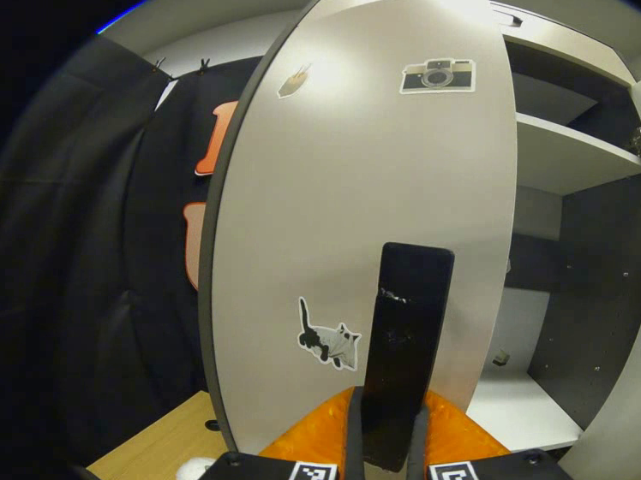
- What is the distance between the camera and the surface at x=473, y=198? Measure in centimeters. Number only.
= 11.7
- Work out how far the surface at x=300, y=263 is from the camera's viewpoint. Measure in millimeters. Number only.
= 152
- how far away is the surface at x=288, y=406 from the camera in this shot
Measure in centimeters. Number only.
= 15.5
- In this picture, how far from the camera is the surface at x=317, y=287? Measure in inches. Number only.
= 5.8
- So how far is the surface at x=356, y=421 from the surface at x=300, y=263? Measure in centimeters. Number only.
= 9.6
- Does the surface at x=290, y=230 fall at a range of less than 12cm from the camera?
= no
